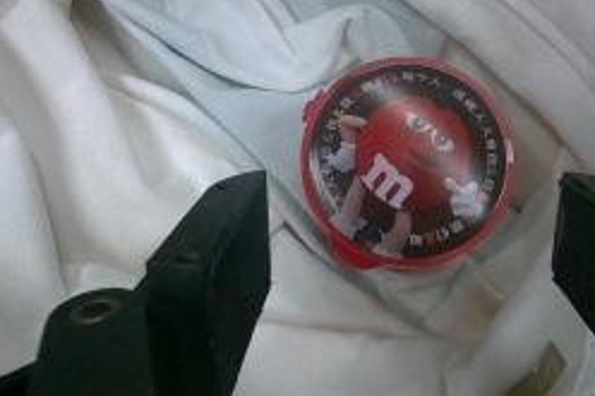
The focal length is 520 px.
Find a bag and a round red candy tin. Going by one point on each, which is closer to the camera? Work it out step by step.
Bag: at (113, 30), depth ≈ 23.3 cm
Round red candy tin: at (406, 140), depth ≈ 15.3 cm
Compare the depths: 15.3 < 23.3
Answer: round red candy tin
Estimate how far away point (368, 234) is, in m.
0.150
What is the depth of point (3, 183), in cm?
18.6
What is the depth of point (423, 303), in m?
0.215
